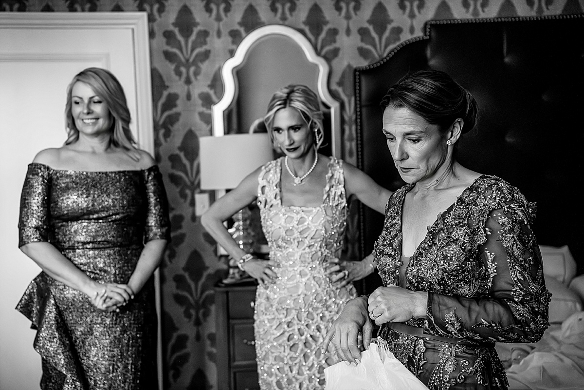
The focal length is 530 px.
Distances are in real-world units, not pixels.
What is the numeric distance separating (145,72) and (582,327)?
296 cm

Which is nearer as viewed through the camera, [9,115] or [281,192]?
[281,192]

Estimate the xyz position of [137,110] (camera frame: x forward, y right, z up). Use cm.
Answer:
(342, -99, 54)

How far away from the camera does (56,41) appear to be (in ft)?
11.1

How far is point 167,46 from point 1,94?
108 centimetres

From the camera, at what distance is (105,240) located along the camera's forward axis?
2.30 m

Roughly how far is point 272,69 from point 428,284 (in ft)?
7.74

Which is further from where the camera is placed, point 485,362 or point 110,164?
point 110,164

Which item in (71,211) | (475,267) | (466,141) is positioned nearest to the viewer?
(475,267)

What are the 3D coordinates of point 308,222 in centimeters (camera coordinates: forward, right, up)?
(238, 7, -12)

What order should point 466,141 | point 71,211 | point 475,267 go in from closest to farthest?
point 475,267
point 71,211
point 466,141

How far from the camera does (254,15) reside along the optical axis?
3.45 meters

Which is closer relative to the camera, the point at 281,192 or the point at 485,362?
the point at 485,362

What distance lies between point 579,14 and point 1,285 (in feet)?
12.9

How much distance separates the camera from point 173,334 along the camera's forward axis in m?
3.54

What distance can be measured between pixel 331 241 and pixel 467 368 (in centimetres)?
111

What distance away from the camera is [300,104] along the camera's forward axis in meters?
2.41

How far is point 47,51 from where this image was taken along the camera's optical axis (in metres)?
3.38

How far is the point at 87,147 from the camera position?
2.40 meters

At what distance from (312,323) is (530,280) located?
47.9 inches

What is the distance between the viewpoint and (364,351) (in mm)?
1440

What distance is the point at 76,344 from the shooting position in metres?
2.26

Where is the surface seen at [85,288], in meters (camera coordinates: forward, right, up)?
(2.22, -0.86, -0.39)
